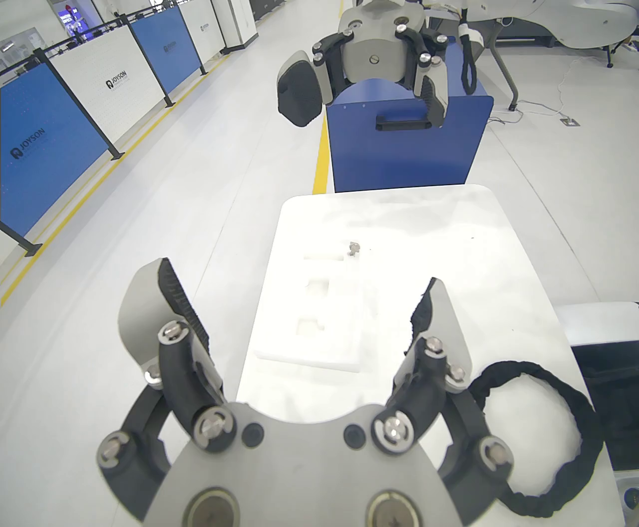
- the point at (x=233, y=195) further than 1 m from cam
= yes
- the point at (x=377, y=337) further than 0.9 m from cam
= no
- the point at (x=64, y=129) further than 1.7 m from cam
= yes
